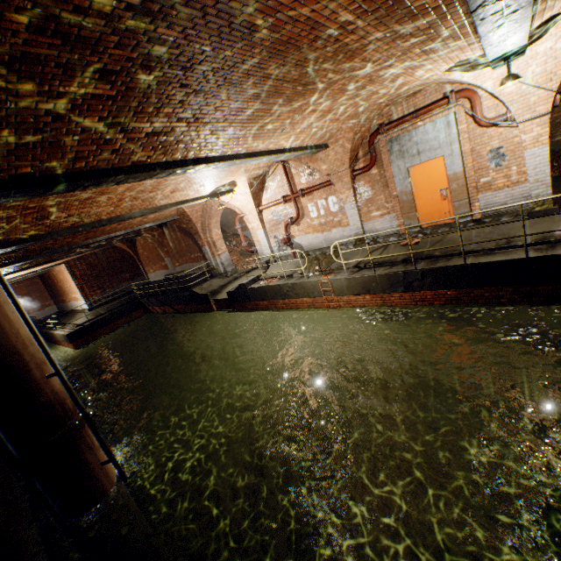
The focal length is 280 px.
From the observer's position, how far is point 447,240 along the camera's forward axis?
903 centimetres

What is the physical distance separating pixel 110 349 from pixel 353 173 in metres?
19.5

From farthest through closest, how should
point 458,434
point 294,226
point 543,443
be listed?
point 294,226
point 458,434
point 543,443

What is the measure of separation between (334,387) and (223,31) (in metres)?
11.7

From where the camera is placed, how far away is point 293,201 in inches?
485

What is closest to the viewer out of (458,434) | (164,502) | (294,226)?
(458,434)

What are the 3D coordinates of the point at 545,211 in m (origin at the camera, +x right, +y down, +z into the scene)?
(7.20, -1.87, 7.61)

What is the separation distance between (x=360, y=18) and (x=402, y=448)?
404 inches

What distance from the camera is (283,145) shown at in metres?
7.44

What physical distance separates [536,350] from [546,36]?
281 inches

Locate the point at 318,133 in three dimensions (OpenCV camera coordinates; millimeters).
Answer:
(1087, -4188, 8000)

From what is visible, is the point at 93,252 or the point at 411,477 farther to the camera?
the point at 93,252

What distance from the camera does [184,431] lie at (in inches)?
530

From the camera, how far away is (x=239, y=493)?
9.47 m

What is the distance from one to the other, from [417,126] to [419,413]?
917cm

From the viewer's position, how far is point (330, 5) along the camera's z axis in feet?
8.93

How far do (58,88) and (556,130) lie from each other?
20014 millimetres

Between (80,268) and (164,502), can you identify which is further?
(80,268)

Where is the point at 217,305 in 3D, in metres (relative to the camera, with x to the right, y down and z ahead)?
(-3.53, 1.41, 15.80)

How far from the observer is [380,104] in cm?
813

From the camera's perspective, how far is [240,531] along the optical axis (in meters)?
8.27

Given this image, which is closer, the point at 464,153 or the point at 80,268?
the point at 464,153

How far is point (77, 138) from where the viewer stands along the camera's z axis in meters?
3.44
